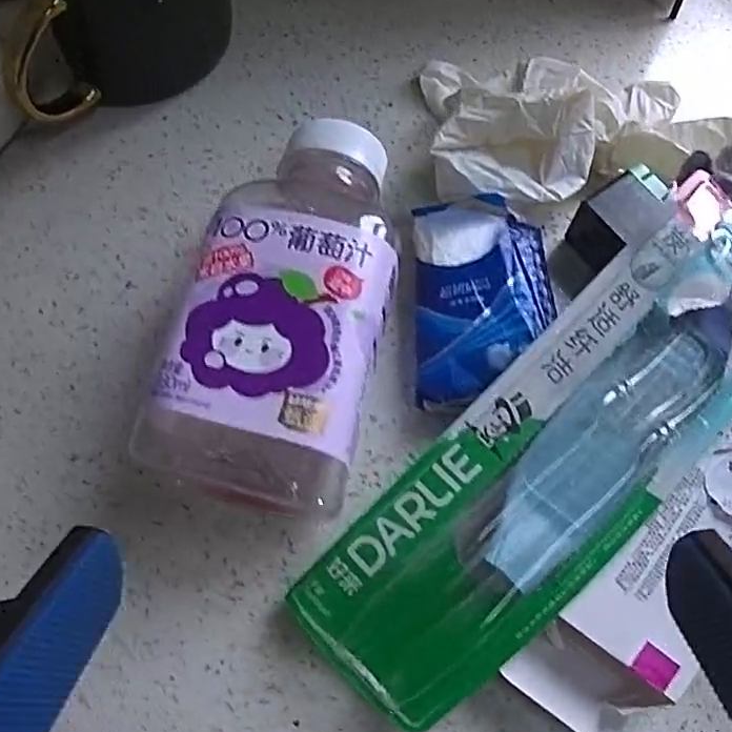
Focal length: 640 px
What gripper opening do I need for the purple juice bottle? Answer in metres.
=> about 0.060 meters
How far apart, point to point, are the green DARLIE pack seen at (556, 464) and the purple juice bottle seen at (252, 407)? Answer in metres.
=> about 0.098 meters
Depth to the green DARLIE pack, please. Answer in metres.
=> about 0.200 meters
